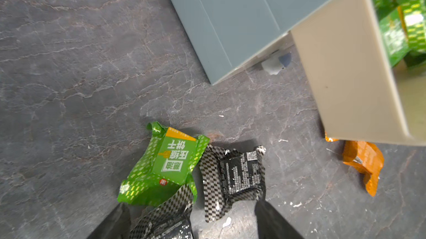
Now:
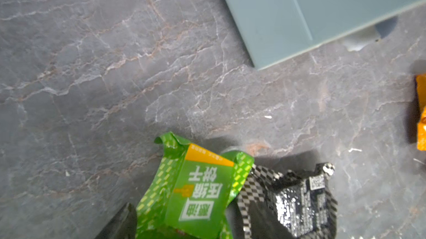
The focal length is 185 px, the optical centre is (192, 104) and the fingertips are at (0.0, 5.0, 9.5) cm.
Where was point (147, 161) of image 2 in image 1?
[140, 141]
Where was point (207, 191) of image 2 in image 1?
[179, 155]
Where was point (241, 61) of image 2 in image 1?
[203, 80]
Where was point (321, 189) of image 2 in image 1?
[254, 160]
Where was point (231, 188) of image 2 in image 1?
[194, 155]
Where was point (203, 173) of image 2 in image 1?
[176, 144]
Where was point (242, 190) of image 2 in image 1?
[202, 158]
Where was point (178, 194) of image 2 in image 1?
[161, 156]
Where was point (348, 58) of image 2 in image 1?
[275, 79]
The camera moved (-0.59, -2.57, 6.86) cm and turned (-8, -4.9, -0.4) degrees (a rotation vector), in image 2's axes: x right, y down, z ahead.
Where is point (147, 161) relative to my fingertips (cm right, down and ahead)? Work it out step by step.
In image 1: (140, 141)
Lens distortion: small
With the camera's turn undone = (140, 141) rotated by (8, 4.9, 0.4) degrees = (157, 114)
Shift in y = 114 − 161 = -47 px
Pixels from centre = 114 − 104 = 10 px
Depth = (focal length × move down − pixels from centre × move ahead) / shift = (185 × (-2.57) − 10 × 6.86) / (-47) = (-475.45 − 68.6) / (-47) = -544.05 / (-47) = 11.6 cm
Right of the camera ≈ -2.8 cm
Down from the camera ≈ 3.4 cm
From the fingertips = (right, down, depth) − fingertips = (-2.8, 3.4, 11.6) − (0.0, 5.0, 9.5) = (-2.8, -1.6, 2.1) cm
Between the fingers? no
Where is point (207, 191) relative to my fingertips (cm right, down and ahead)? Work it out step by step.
In image 1: (179, 155)
Lens distortion: small
With the camera's turn undone = (179, 155) rotated by (8, 4.9, 0.4) degrees = (195, 128)
Shift in y = 128 − 191 = -63 px
Pixels from centre = 128 − 104 = 24 px
Depth = (focal length × move down − pixels from centre × move ahead) / shift = (185 × (-2.57) − 24 × 6.86) / (-63) = (-475.45 − 164.64) / (-63) = -640.09 / (-63) = 10.2 cm
Right of the camera ≈ 0.8 cm
Down from the camera ≈ 4.5 cm
From the fingertips = (right, down, depth) − fingertips = (0.8, 4.5, 10.2) − (0.0, 5.0, 9.5) = (0.8, -0.5, 0.7) cm
Between the fingers? maybe
